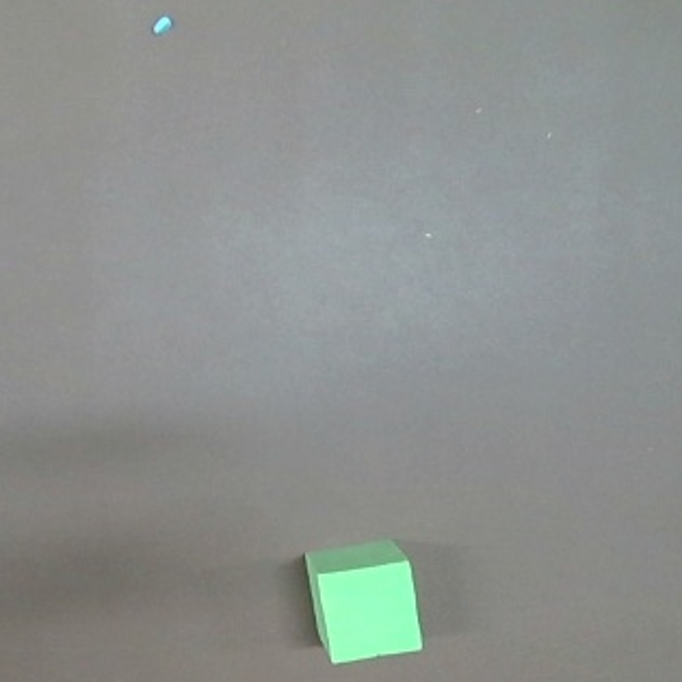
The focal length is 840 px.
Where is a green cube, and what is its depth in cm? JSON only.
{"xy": [362, 583], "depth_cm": 52.7}
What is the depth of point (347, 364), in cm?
57.2
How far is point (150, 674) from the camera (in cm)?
59.5
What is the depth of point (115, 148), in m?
0.556
